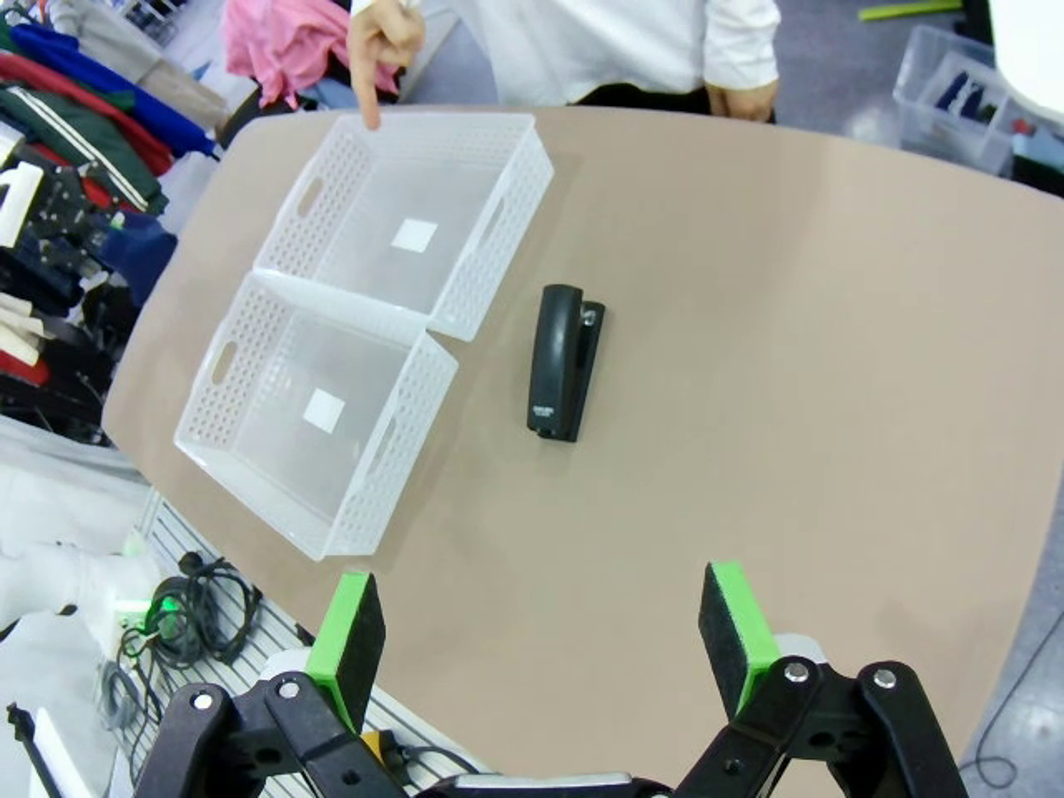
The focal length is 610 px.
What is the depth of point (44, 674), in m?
0.716
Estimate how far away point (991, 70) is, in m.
1.104
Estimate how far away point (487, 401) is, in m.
0.521
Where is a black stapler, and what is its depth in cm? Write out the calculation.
Position in the image: (571, 323)
Opposite edges: (547, 438), (577, 288)
Size in pixels = √((577 - 547)² + (438 - 288)²) = 153 px
Physical size ≈ 11.6 cm
Distance = focal length × physical size / size in pixels = 610 × 11.6 / 153 = 46.2 cm
